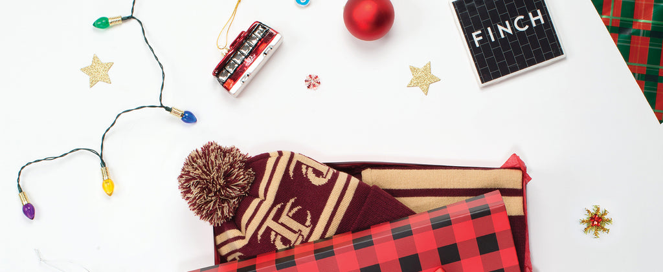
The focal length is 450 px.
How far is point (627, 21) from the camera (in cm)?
57.6
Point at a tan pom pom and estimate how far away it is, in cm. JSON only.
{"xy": [215, 181], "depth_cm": 48.8}
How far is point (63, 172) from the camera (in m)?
0.571
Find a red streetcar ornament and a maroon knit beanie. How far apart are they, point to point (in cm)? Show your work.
Red streetcar ornament: pixel (247, 57), depth ~ 55.6 cm
Maroon knit beanie: pixel (277, 199), depth ~ 51.5 cm
Gap in the image plane ~ 17.8 cm
Depth gap = 55.6 - 51.5 = 4.1 cm
Distance = sqrt(gap in the image plane**2 + depth gap**2) = sqrt(17.8**2 + 4.1**2) = 18.3 cm
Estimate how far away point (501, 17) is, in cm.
56.7
